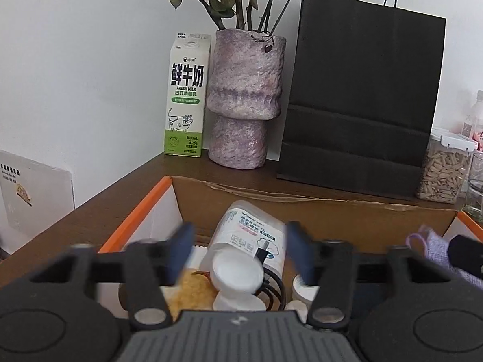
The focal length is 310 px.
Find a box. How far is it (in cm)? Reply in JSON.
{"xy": [189, 54], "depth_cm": 53.1}
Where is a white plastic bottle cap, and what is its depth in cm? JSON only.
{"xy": [237, 272], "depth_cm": 17.1}
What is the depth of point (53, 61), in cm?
71.1
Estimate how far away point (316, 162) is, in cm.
51.0
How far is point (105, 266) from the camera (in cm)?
8.5
